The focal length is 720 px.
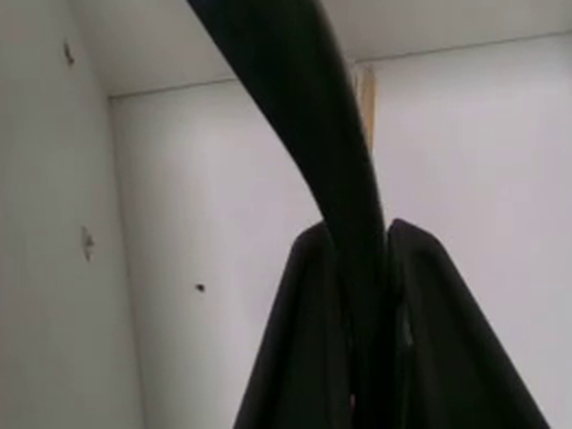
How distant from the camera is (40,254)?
15.2 centimetres

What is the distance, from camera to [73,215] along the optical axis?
191 millimetres

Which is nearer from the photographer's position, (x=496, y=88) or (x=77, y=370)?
(x=77, y=370)

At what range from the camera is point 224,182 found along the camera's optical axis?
27.2 centimetres

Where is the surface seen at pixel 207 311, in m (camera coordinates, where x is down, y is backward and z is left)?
(0.035, -0.254, 0.029)

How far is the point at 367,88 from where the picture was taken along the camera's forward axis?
28.1 centimetres

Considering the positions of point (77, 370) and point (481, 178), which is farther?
point (481, 178)

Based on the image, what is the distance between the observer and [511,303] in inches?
9.72

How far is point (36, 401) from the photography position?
132mm

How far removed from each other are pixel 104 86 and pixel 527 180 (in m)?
0.163

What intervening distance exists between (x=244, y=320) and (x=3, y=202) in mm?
127

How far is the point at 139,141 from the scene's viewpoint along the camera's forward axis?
0.280 meters

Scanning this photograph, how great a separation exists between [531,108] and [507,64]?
0.83 inches

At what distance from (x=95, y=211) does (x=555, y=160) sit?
169mm

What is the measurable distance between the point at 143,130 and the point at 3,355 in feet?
0.558

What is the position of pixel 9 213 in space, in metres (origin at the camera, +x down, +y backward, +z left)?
(0.000, -0.138, 0.053)

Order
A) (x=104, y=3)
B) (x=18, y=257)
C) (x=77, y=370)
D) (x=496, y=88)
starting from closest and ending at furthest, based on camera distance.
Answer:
1. (x=18, y=257)
2. (x=77, y=370)
3. (x=104, y=3)
4. (x=496, y=88)

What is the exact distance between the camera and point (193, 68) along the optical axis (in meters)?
0.272

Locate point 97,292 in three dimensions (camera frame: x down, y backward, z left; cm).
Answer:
(2.2, -20.1, 5.3)

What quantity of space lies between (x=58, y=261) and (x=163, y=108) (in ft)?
0.427

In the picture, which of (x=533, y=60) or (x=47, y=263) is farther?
(x=533, y=60)

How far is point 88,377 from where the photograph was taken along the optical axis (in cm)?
17.4

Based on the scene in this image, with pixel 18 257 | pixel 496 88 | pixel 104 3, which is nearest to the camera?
pixel 18 257
